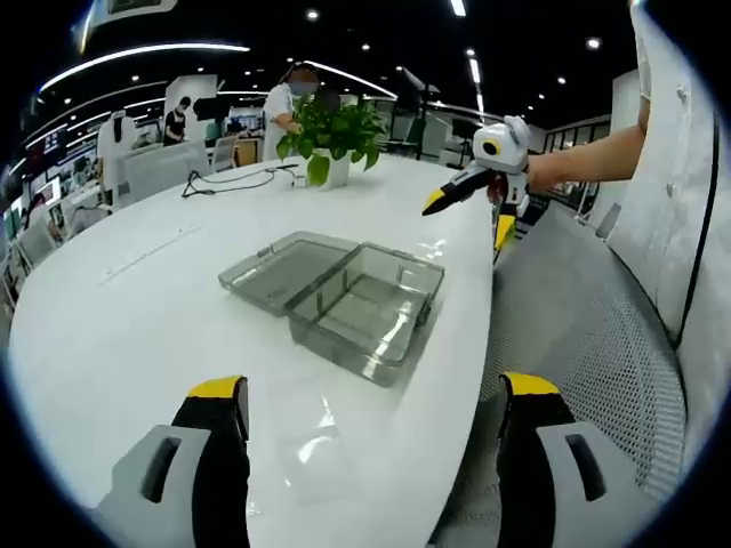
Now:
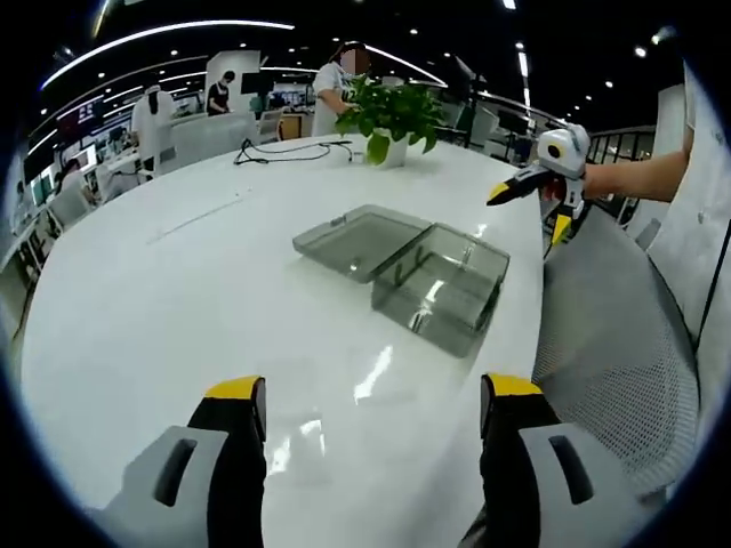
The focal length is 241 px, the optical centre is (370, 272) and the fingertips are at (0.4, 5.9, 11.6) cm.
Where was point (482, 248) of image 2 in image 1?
[414, 264]
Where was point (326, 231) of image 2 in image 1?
[252, 264]
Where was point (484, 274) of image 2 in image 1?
[418, 292]
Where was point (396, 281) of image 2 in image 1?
[320, 311]
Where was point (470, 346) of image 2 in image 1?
[398, 373]
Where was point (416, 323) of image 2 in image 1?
[339, 354]
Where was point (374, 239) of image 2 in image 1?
[301, 267]
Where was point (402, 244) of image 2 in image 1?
[323, 271]
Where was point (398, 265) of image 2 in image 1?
[318, 294]
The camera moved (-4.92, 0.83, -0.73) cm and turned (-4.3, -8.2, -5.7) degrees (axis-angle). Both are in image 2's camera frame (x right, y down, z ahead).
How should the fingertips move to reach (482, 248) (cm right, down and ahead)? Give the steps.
Match in image 1: (414, 264)
Lens distortion: too large to triangulate
Estimated depth ≈ 30.1 cm
Right of the camera ≈ 15.2 cm
Down from the camera ≈ -3.3 cm
Offset = (right, down, depth) - fingertips = (15.2, -3.3, 30.1) - (0.4, 5.9, 11.6) = (14.8, -9.2, 18.5) cm
Between the fingers? no
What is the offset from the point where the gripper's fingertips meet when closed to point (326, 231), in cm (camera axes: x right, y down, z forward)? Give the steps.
Match in image 1: (252, 264)
Lens distortion: too large to triangulate
Estimated depth ≈ 31.6 cm
Right of the camera ≈ -6.0 cm
Down from the camera ≈ -5.6 cm
Offset = (right, down, depth) - fingertips = (-6.0, -5.6, 31.6) - (0.4, 5.9, 11.6) = (-6.4, -11.5, 20.0) cm
Between the fingers? no
